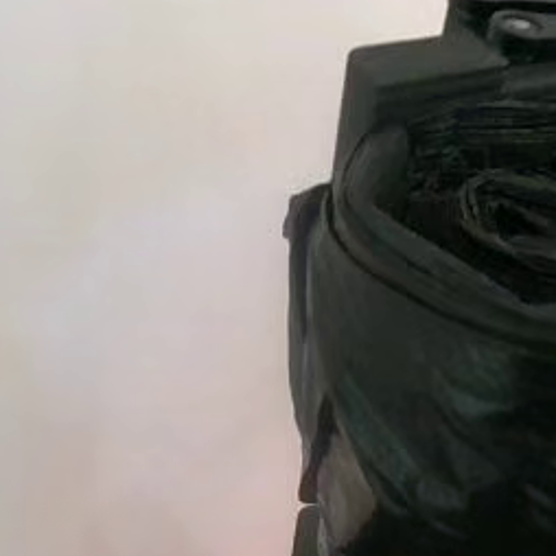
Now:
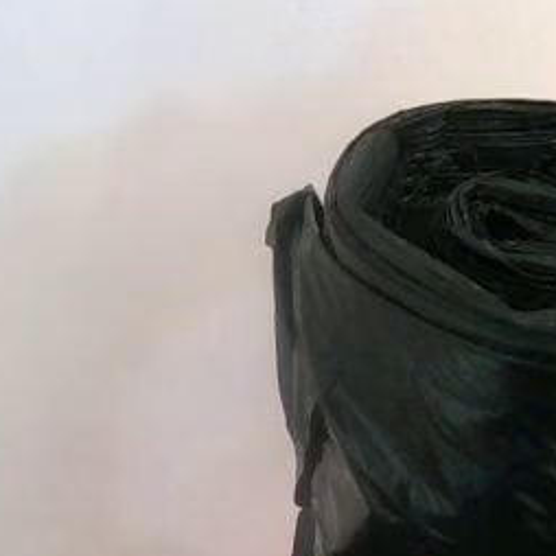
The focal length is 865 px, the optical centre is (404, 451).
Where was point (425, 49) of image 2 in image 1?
[392, 19]
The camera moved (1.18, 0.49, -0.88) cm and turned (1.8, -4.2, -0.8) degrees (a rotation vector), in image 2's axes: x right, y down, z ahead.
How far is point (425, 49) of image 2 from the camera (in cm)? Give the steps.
In image 1: (392, 19)
Lens distortion: small
With the camera's turn undone = (392, 19) rotated by (-1.8, 4.2, 0.8) degrees = (461, 52)
Disparity in x = 461 - 425 = 36 px
Pixels from centre = 461 - 404 = 57 px
Depth = (focal length · move right - pixels from centre · move ahead) / disparity = (865 · 1.18 - 57 · (-0.88)) / 36 = (1020.7 - (-50.16)) / 36 = 1070.86 / 36 = 29.7 cm
